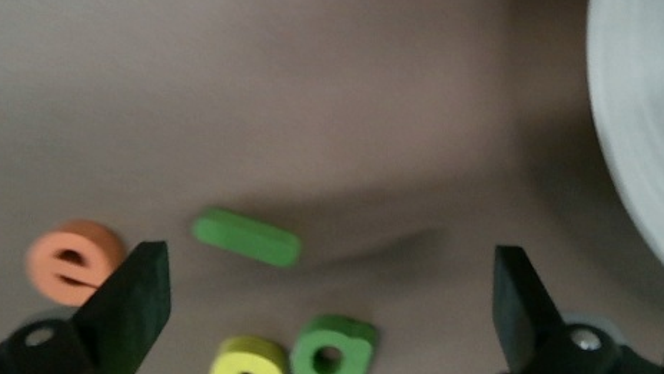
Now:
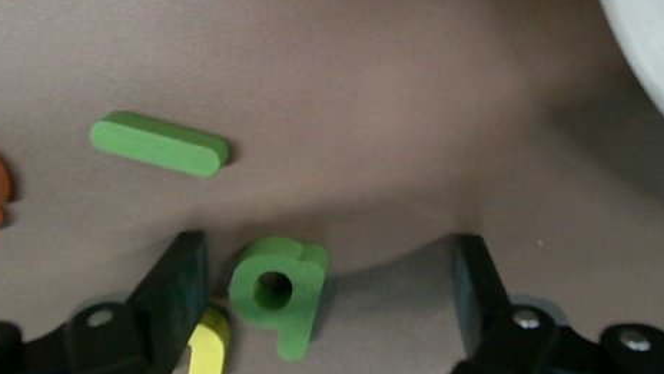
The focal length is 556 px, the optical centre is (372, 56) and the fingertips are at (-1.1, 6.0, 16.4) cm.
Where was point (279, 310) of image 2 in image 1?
out of view
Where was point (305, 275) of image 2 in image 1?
[354, 348]
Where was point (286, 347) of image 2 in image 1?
out of view
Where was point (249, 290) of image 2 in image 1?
[308, 360]
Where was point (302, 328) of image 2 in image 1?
out of view
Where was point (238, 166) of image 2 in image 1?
[308, 259]
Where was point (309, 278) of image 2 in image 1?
[357, 351]
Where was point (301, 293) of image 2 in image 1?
[350, 363]
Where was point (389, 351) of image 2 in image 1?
out of view
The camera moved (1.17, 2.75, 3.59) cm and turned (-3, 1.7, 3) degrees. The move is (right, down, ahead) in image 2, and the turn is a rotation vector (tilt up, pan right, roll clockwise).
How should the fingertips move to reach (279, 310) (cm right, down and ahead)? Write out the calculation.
Same point in image 1: out of view, so can't triangulate
Estimated depth ≈ 14.7 cm
Right of the camera = (x - centre x) * depth / focal length = (279 - 372) * 14.7 / 556 = -2.5 cm
Down from the camera = (y - centre y) * depth / focal length = (310 - 56) * 14.7 / 556 = 6.7 cm
From the fingertips = (right, down, depth) - fingertips = (-2.5, 6.7, 14.7) - (-1.1, 6.0, 16.4) = (-1.4, 0.7, -1.7) cm
Would closing now pinch that exact spot? yes
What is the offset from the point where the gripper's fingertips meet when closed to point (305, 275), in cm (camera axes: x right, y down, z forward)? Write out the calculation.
Same point in image 1: (354, 348)
Lens distortion: small
Corrected for the turn = (354, 348) rotated by (3, -1.7, -3) degrees = (352, 313)
Disparity in x = 352 - 305 = 47 px
Pixels from centre = 352 - 372 = -20 px
Depth = (focal length * move right - pixels from centre * move ahead) / disparity = (556 * 1.17 - (-20) * 3.59) / 47 = (650.52 - (-71.8)) / 47 = 722.32 / 47 = 15.4 cm
Right of the camera = (x - centre x) * depth / focal length = (305 - 372) * 15.4 / 556 = -1.9 cm
Down from the camera = (y - centre y) * depth / focal length = (275 - 56) * 15.4 / 556 = 6.1 cm
From the fingertips = (right, down, depth) - fingertips = (-1.9, 6.1, 15.4) - (-1.1, 6.0, 16.4) = (-0.8, 0.1, -1.0) cm
Would closing now pinch that exact spot? yes
